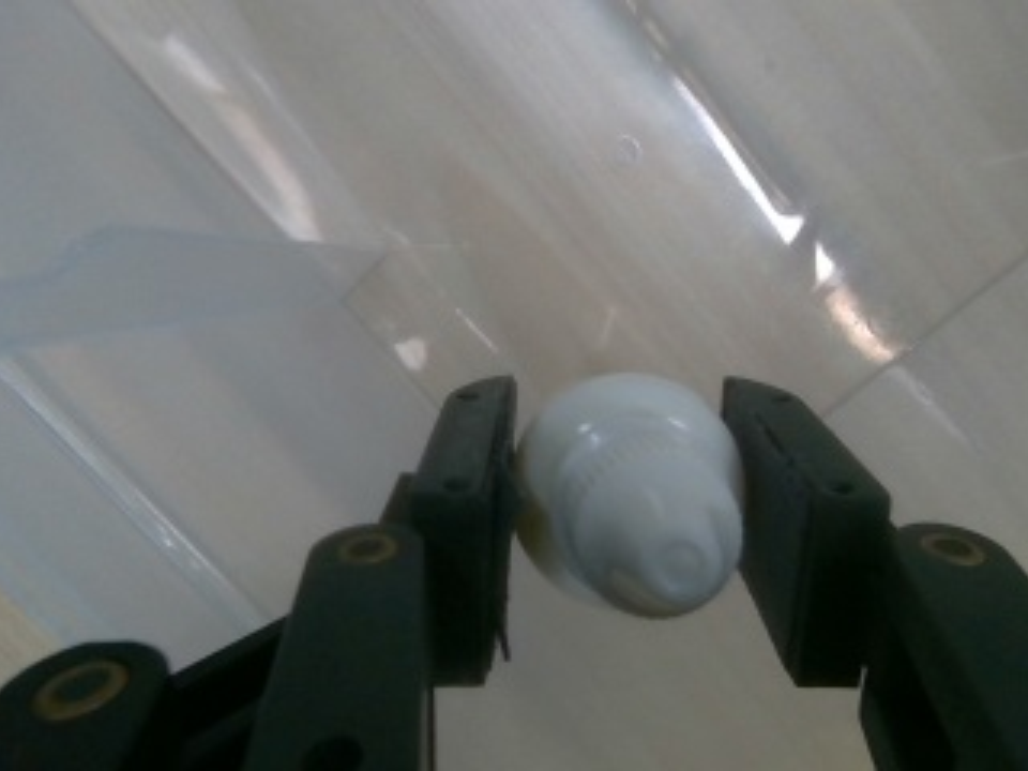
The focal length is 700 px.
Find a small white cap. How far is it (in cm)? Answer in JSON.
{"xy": [631, 489], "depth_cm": 7.6}
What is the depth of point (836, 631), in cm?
7.5
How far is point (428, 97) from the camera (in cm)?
15.1
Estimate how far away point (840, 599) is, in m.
0.074
